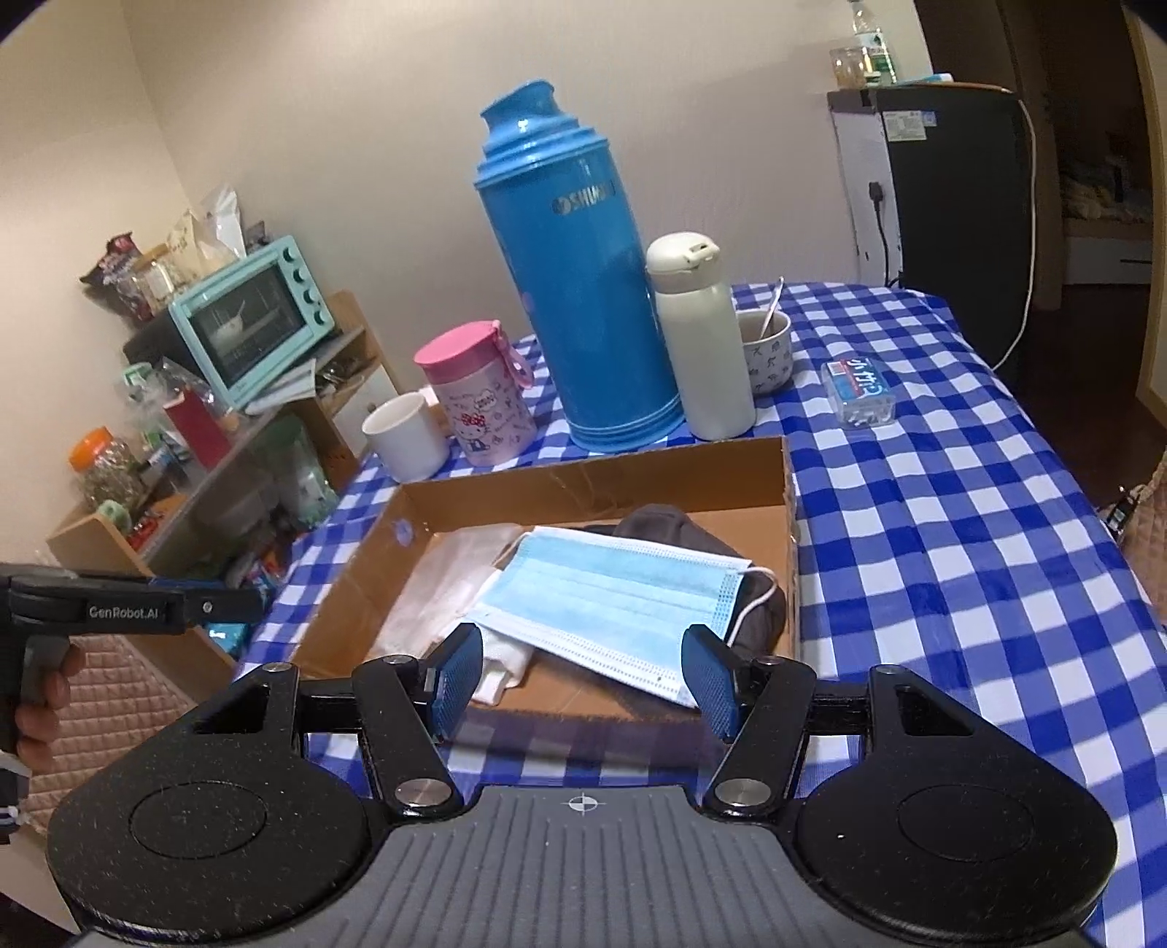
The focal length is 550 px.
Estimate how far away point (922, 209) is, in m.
0.66
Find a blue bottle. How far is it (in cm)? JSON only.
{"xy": [548, 186], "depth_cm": 38.4}
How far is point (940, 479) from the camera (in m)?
0.36
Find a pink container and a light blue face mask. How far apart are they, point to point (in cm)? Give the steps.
Pink container: at (475, 373), depth ≈ 52.9 cm
Light blue face mask: at (605, 604), depth ≈ 34.2 cm
Offset in the image plane ≈ 22.9 cm
Depth offset = 52.9 − 34.2 = 18.7 cm
Distance = √(offset in the image plane² + depth offset²) = √(22.9² + 18.7²) = 29.6 cm
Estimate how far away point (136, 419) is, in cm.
92.8
